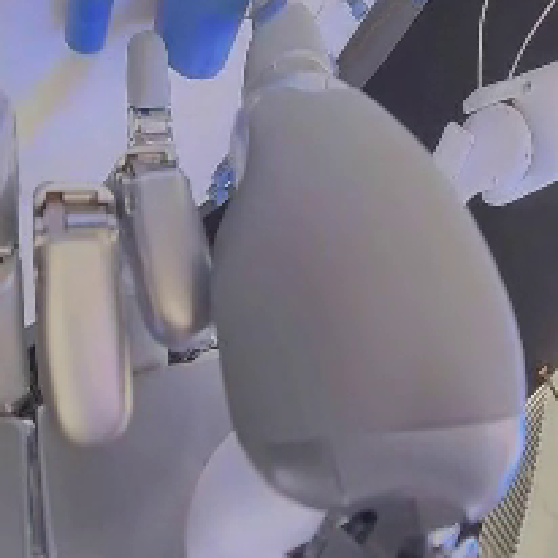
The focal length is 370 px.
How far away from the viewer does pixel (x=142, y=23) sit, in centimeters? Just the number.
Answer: 12
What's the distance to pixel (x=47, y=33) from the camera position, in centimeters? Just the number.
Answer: 9
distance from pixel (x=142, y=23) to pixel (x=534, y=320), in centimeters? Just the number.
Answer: 129
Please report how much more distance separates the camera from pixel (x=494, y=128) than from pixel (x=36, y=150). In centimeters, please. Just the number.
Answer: 23
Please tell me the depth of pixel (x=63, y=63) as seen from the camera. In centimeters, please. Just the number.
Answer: 11
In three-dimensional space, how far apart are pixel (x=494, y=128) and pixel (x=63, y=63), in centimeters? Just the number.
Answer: 42
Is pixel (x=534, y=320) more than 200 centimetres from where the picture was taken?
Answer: No
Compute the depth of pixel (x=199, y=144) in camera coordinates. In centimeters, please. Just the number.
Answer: 26
